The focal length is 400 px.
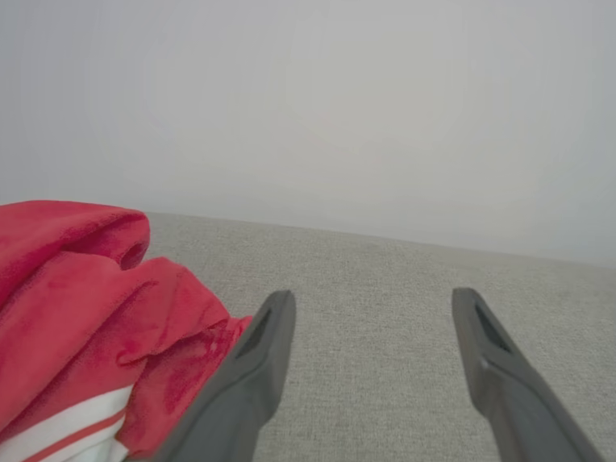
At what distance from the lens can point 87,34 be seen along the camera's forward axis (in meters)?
0.467

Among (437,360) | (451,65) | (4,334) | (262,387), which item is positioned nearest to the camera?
(262,387)

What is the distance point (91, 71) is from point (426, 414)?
50.4 cm

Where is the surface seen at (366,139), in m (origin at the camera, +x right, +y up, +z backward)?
(0.076, 0.119, -0.510)

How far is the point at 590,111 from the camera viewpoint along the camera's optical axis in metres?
0.468

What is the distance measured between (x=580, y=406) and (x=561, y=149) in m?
0.400

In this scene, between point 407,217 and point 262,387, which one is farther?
point 407,217

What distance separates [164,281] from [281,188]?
0.358 meters

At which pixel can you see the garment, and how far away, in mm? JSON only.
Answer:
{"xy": [10, 335], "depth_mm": 167}

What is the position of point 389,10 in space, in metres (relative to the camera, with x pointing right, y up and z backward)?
(0.088, 0.242, -0.424)

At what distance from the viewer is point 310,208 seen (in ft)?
1.853

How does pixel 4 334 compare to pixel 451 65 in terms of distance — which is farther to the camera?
pixel 451 65

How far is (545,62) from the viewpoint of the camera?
1.449 ft

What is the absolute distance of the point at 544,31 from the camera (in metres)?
0.423

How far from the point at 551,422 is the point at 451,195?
20.39 inches

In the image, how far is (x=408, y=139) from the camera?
19.87 inches

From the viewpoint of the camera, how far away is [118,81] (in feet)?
1.623

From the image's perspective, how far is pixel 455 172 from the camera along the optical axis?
0.525m
